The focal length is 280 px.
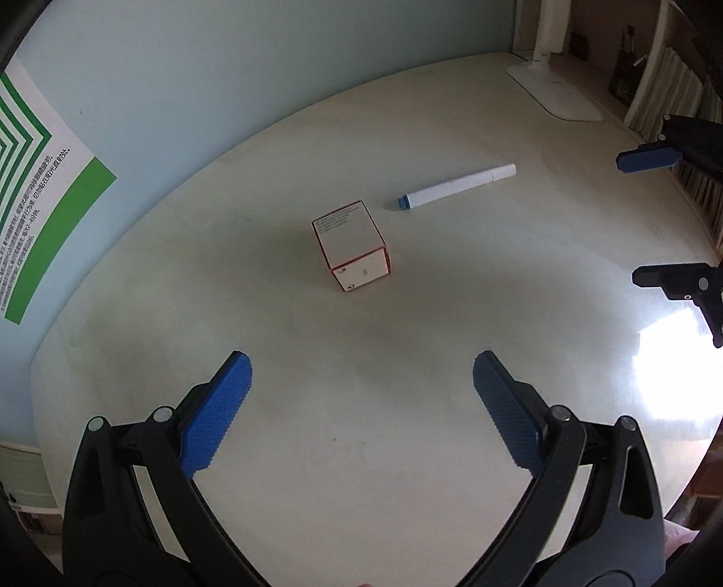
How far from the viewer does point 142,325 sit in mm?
218

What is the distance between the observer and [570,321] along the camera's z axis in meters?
0.16

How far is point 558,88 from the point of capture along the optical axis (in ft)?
0.84

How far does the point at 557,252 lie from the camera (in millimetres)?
184

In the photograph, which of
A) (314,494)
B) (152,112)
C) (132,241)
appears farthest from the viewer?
(132,241)

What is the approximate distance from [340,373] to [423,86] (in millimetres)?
352

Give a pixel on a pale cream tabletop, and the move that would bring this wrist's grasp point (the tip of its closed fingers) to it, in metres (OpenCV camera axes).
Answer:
[362, 361], offset (0.000, 0.017, 0.048)

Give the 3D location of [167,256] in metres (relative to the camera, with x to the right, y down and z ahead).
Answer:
(-0.210, -0.029, 0.246)

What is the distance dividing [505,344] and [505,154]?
0.19 m

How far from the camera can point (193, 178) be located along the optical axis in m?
0.29

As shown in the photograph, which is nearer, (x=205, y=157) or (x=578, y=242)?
(x=578, y=242)

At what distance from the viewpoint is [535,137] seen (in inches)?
9.25

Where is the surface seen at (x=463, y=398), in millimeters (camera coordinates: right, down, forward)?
(64, 74, 159)

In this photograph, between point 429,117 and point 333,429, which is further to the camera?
point 429,117

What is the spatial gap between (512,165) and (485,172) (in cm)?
3.1

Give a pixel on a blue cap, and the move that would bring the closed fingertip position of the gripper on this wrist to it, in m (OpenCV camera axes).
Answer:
(404, 202), offset (0.034, -0.099, 0.086)

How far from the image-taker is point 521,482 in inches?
5.02

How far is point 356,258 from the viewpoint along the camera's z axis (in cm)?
16.5

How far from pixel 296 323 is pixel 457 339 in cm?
11.3
